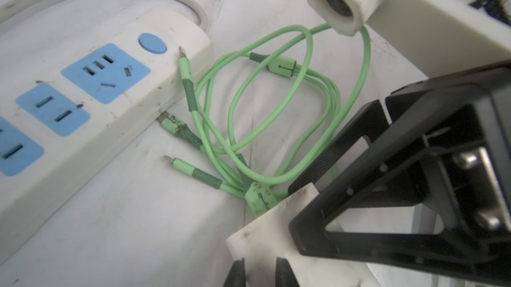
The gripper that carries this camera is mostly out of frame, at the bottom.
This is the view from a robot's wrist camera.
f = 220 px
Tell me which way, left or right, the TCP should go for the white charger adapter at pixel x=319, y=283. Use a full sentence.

To reach the white charger adapter at pixel x=319, y=283, the hand has to go right.

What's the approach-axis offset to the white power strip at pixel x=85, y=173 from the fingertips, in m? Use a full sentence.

Counting only the direction the gripper points, the white power strip at pixel x=85, y=173 is ahead of the jaw tips by 0.04 m.

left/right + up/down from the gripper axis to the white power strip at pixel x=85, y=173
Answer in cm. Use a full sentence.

The alignment correction needed for the white power strip at pixel x=85, y=173 in the end effector's frame is 9 cm left and 2 cm up.

